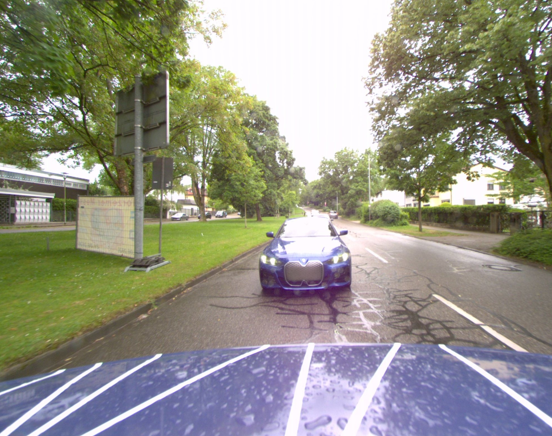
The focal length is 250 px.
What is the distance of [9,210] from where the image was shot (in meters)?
30.5

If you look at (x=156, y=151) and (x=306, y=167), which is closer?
(x=156, y=151)

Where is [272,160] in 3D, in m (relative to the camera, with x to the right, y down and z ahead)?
(-0.09, -6.62, 29.68)

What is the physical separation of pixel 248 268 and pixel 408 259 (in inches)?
212

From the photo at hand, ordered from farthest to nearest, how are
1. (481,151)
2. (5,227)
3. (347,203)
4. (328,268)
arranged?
1. (347,203)
2. (5,227)
3. (481,151)
4. (328,268)

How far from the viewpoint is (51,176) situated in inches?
1448

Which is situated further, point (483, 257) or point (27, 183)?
point (27, 183)

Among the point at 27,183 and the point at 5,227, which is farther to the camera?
the point at 27,183

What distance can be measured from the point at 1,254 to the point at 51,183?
34126 millimetres

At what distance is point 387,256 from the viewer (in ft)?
29.3

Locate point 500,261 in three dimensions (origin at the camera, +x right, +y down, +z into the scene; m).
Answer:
(7.96, 1.53, 7.93)

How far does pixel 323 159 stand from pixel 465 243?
41.9m

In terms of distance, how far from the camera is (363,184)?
147ft

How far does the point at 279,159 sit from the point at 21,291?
32275 millimetres

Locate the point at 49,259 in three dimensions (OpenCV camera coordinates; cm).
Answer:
(-652, 121, 862)

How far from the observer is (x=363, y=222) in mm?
31803

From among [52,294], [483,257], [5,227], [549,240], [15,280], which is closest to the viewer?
[52,294]

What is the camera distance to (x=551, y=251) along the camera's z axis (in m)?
6.52

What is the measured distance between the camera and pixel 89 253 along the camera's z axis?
903 cm

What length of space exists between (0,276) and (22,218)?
26707 millimetres

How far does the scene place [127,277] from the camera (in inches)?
262

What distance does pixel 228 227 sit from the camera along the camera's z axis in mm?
23811

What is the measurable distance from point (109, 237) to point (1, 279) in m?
2.25
